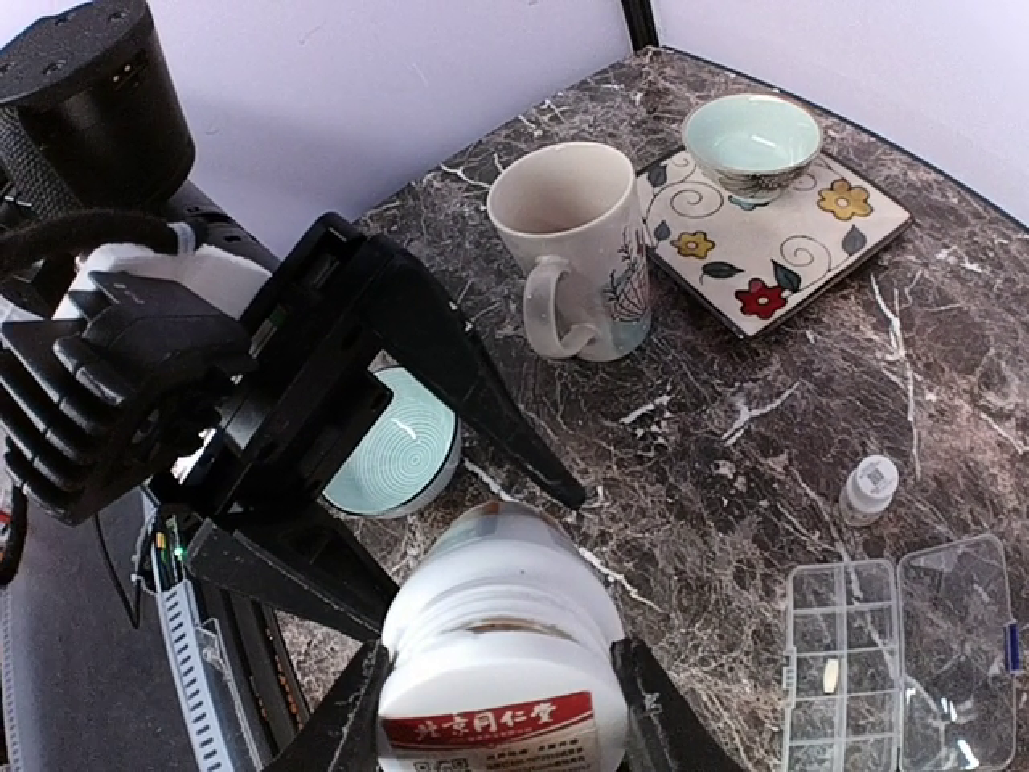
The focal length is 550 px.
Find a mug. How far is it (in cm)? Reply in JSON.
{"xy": [571, 242], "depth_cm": 29.3}
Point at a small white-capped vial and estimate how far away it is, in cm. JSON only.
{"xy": [870, 486], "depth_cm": 24.5}
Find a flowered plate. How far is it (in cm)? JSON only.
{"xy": [804, 242], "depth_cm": 38.4}
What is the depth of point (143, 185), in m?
0.134
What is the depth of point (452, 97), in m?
0.629
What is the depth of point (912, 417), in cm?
29.7
